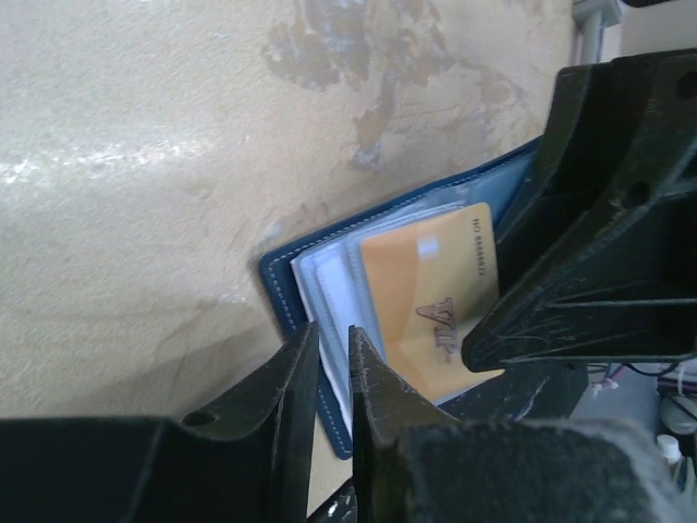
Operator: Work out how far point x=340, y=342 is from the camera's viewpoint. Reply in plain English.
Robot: About 6.8 inches.
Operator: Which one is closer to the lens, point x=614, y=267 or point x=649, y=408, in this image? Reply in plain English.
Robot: Point x=614, y=267 is closer to the camera.
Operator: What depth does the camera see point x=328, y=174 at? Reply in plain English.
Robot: The camera is 7.1 inches from point x=328, y=174.
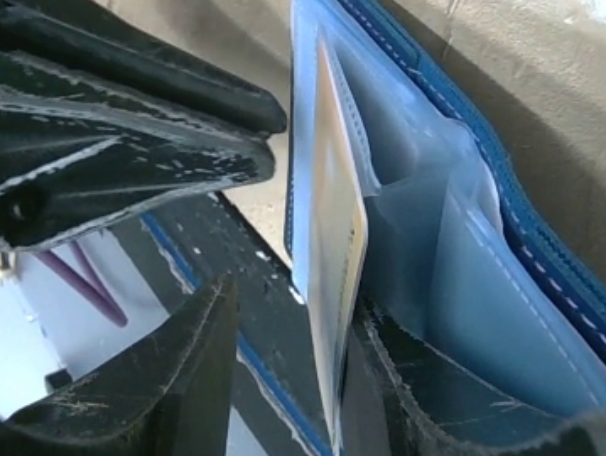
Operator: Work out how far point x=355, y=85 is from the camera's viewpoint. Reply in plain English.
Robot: About 5.4 inches.
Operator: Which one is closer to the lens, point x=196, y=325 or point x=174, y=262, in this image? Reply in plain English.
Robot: Point x=196, y=325 is closer to the camera.
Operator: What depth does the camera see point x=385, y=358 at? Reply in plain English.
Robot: The camera is 3.8 inches from point x=385, y=358.
